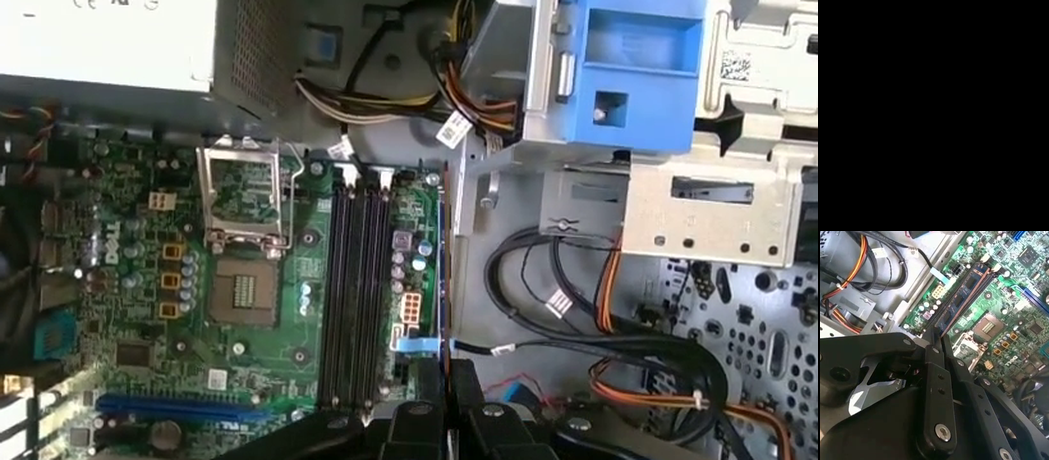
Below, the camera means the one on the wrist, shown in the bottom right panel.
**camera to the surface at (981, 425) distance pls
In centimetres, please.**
~7.2 cm

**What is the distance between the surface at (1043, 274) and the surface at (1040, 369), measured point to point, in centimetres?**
~14.7 cm

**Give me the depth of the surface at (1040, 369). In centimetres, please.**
~31.3 cm

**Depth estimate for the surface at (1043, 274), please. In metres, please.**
~0.284 m

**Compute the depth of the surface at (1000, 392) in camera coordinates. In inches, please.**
~4.4 in

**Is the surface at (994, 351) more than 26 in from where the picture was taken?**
no

